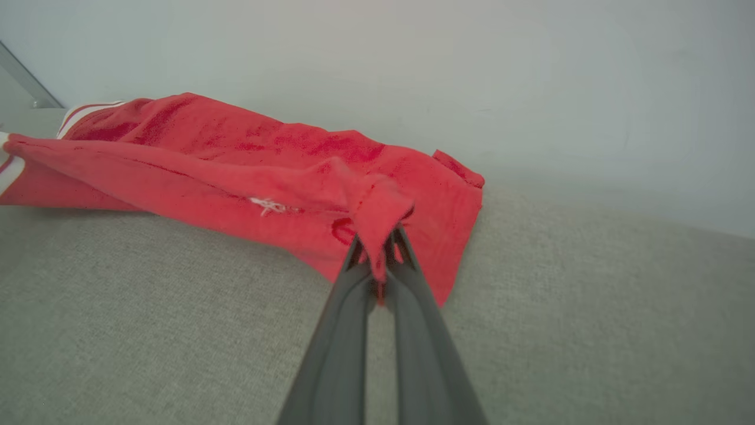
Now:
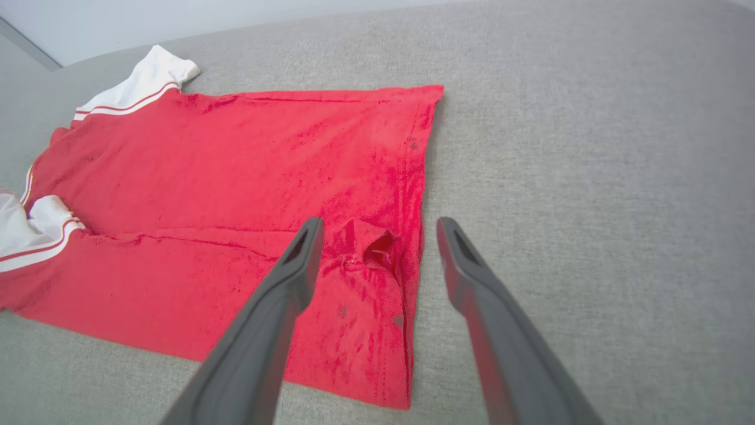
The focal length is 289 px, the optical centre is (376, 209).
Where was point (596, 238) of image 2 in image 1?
out of view
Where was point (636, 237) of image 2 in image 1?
out of view
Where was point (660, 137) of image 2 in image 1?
out of view
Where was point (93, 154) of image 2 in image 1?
out of view
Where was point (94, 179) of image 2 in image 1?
out of view
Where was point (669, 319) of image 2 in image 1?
out of view
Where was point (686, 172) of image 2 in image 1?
out of view
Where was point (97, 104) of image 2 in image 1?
out of view
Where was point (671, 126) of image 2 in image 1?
out of view
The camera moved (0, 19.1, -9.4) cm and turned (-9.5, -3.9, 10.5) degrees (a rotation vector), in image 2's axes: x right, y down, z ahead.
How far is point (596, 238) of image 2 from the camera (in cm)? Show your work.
Match in image 1: out of view, so can't triangulate
Depth ≈ 17.2 cm
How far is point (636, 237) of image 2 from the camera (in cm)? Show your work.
Match in image 1: out of view, so can't triangulate
Depth ≈ 16.8 cm
